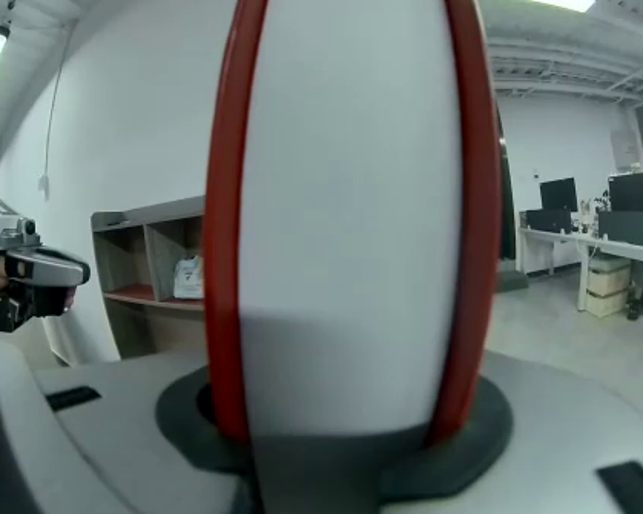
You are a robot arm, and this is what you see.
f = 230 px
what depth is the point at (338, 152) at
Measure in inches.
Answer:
The depth is 1.8 in.
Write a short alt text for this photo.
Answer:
A white column with red edges stands in front of the camera in an office with shelves and desks.
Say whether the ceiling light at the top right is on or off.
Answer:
On
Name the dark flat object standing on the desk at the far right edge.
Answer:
A computer monitor
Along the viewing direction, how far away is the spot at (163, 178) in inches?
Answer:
It's about 24.3 in away.
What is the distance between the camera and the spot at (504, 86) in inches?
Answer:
I'd say 78.4 in.
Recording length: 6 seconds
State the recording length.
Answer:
The recording length is 6 seconds.
